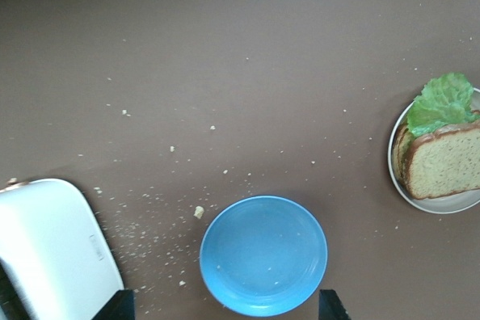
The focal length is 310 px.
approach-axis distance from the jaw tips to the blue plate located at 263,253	330 mm
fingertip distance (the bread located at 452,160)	437 mm
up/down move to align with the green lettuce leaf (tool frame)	144 mm up
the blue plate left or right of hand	right
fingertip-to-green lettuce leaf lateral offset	294 mm to the right
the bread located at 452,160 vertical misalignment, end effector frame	62 mm up
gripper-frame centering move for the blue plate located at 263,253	36 mm to the right, 88 mm down
